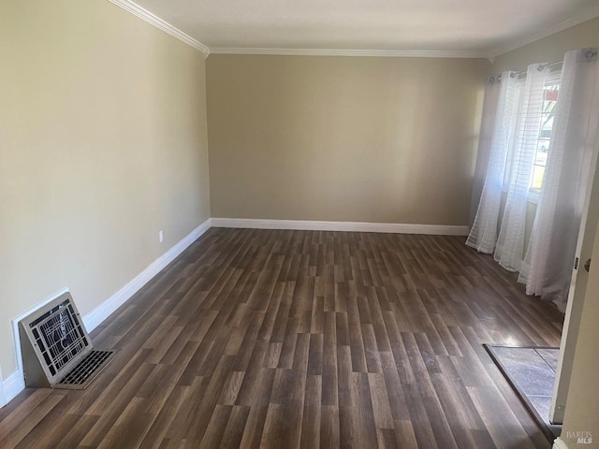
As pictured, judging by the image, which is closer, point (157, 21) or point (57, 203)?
point (57, 203)

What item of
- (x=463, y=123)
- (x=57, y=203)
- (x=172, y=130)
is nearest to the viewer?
(x=57, y=203)

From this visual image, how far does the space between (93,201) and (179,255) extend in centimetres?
185

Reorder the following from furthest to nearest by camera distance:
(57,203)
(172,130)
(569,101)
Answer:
1. (172,130)
2. (569,101)
3. (57,203)

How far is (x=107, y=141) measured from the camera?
3.30 m

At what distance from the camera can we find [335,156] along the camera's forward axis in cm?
598

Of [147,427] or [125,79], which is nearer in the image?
[147,427]

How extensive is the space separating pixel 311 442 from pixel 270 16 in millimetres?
3329

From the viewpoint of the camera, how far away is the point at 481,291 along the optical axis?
4043 millimetres

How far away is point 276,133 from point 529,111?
3083 millimetres

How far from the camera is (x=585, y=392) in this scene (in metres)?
1.79

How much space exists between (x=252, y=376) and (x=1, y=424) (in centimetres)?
129

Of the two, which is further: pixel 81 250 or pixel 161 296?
pixel 161 296

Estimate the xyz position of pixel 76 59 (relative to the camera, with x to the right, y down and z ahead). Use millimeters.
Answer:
(-1470, -1088, 2861)

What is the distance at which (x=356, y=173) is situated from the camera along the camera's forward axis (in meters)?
6.01

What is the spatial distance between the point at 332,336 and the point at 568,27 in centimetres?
332

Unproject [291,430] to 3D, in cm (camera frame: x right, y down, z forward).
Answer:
(-4, 103, 217)

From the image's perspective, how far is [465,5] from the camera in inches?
128

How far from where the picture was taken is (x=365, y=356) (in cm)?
287

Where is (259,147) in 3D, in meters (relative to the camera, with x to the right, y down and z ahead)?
(-0.55, -1.07, 6.01)

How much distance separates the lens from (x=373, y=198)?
19.9 ft

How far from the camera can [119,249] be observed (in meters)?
3.57

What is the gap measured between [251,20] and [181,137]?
1633 millimetres
